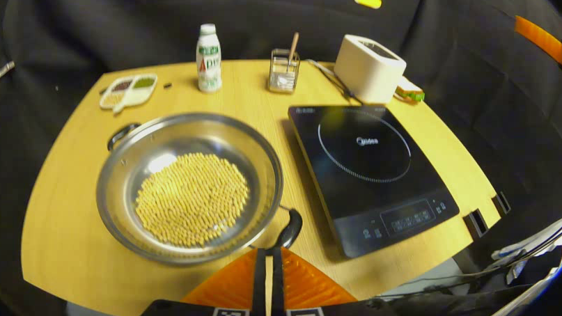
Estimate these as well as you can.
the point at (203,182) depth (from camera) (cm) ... 33.5
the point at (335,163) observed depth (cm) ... 36.3
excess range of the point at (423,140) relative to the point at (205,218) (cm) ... 20.4
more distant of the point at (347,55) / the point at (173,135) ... point at (347,55)
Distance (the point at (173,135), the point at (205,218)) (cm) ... 16.5
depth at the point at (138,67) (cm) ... 63.2
